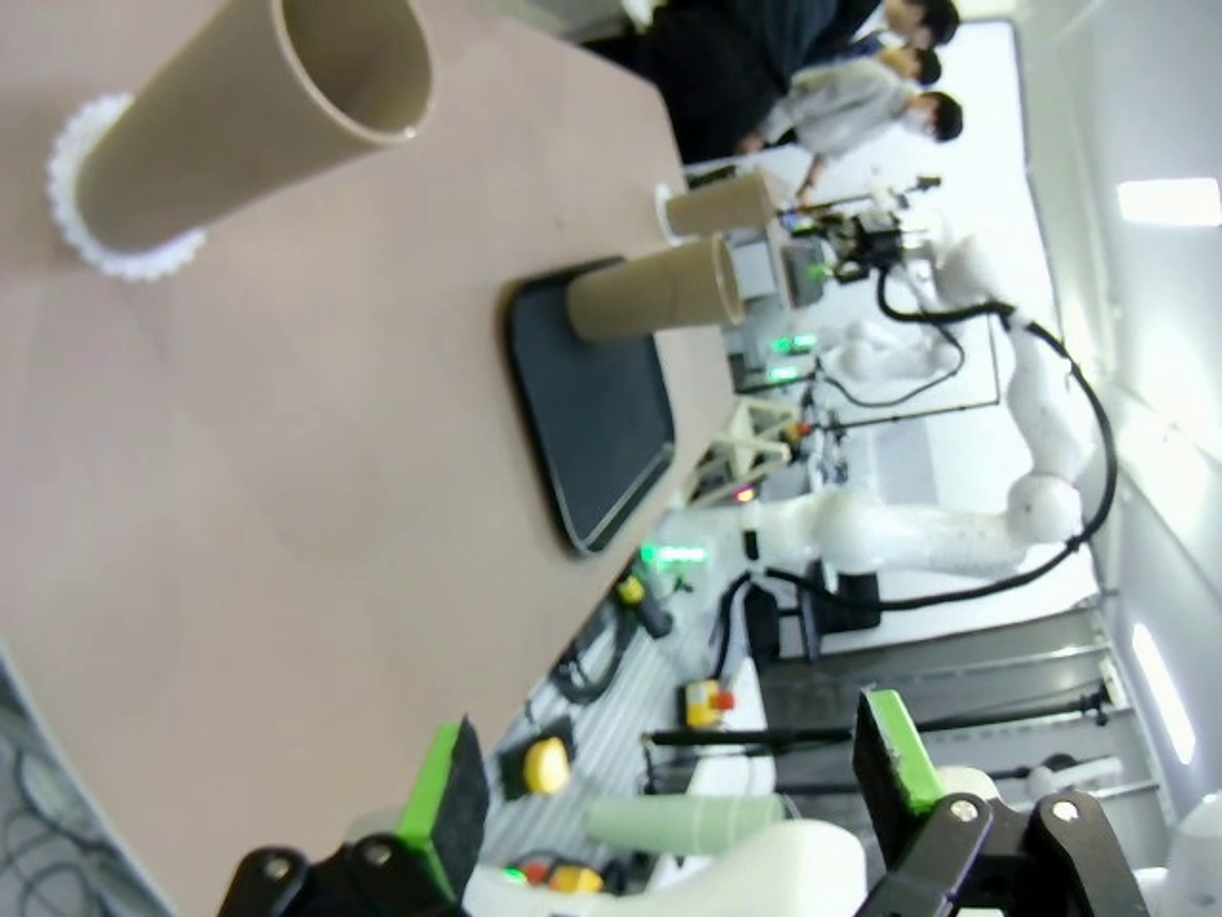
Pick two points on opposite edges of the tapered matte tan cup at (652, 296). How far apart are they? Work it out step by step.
True span ≈ 6.8 cm
Endpoints: (643, 259), (661, 330)
Span in pixels = sqrt((661 - 643)^2 + (330 - 259)^2) = 73 px
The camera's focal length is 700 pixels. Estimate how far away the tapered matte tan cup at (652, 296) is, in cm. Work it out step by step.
Depth = focal length * true span / span in pixels = 700 * 6.8 / 73 = 65.2 cm
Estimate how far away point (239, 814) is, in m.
0.280
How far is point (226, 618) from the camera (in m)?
0.298
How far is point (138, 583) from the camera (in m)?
0.256
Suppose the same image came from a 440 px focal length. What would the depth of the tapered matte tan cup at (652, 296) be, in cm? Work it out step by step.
Depth = focal length * true span / span in pixels = 440 * 6.8 / 73 = 41.0 cm
